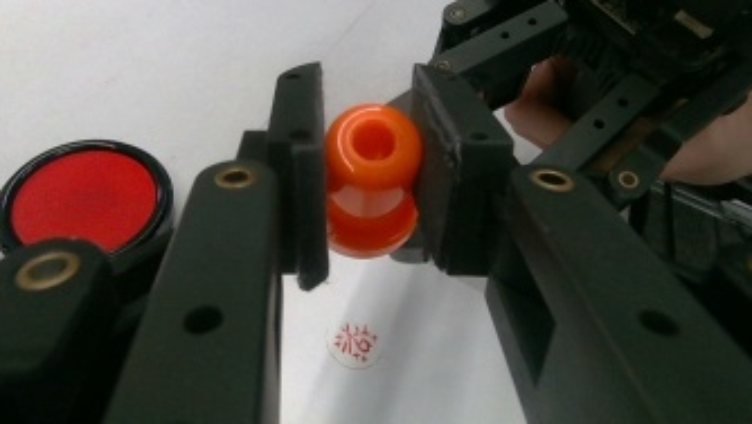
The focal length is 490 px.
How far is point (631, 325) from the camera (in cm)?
5.0
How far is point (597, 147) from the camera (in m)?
0.137
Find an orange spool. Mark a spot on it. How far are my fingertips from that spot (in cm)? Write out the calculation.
Where the fingertips would meet: pixel (354, 132), depth ≈ 10.8 cm
Orange spool: pixel (374, 147), depth ≈ 10.5 cm
Ahead = object depth - fingertip depth = 10.5 - 10.8 = -0.3 cm
Right of the fingertips ≈ 0.4 cm
Down from the fingertips ≈ 0.3 cm
Straight-line distance = √(ahead² + right² + down²) = √((-0.3)² + 0.4² + 0.3²) = 0.6 cm
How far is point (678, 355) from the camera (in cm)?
4.7
